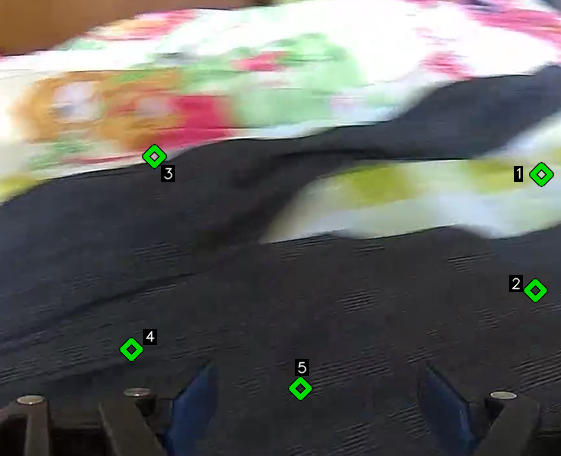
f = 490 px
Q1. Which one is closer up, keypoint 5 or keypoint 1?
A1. keypoint 5

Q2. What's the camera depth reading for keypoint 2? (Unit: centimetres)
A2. about 21.5 centimetres

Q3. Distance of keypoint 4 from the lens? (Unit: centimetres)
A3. about 21.5 centimetres

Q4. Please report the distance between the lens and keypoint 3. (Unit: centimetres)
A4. about 49.5 centimetres

